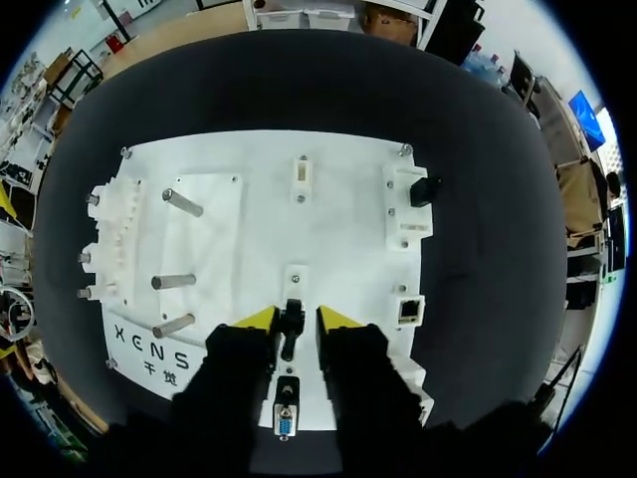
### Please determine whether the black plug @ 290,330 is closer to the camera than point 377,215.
Yes

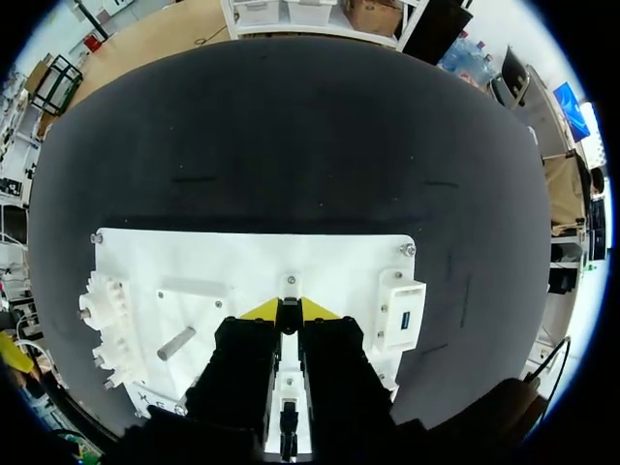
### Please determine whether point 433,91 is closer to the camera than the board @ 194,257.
No

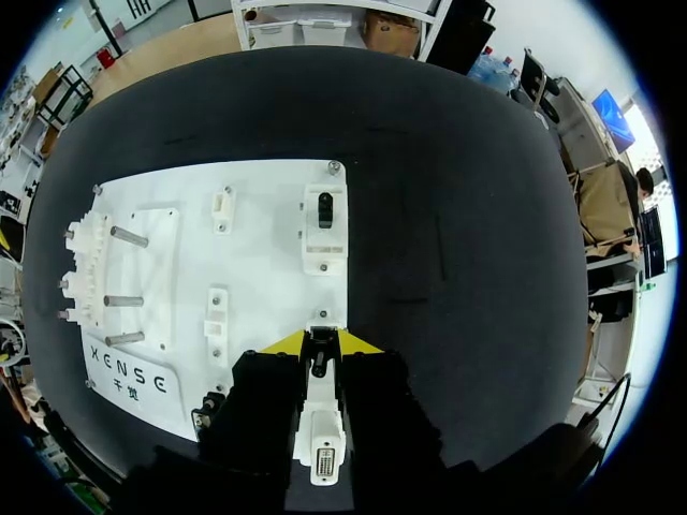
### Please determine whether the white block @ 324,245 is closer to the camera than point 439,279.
Yes

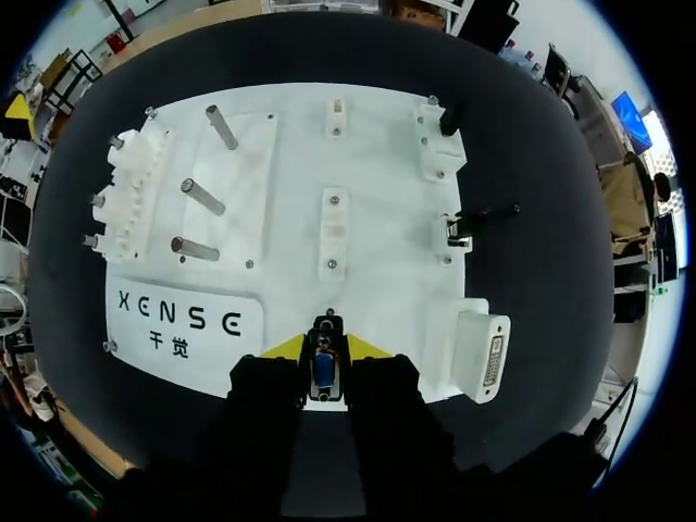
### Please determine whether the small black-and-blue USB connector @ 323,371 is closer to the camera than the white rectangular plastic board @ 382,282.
Yes

